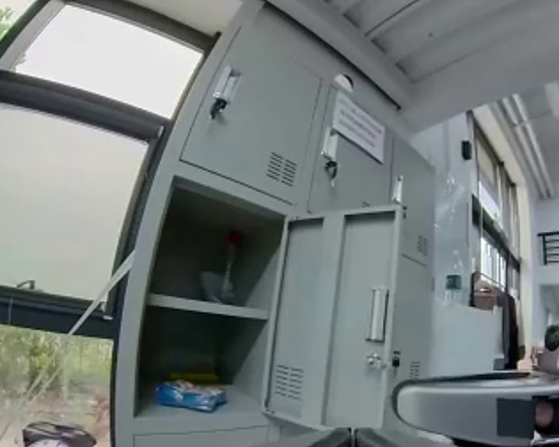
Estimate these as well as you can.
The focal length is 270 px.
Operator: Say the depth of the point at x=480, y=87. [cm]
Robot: 134 centimeters.
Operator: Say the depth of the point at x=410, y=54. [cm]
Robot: 162 centimeters.
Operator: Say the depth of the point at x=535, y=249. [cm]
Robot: 414 centimeters.
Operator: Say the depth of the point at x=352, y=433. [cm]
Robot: 8 centimeters.
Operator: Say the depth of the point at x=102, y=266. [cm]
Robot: 101 centimeters.
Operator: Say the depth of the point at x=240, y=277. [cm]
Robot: 78 centimeters.
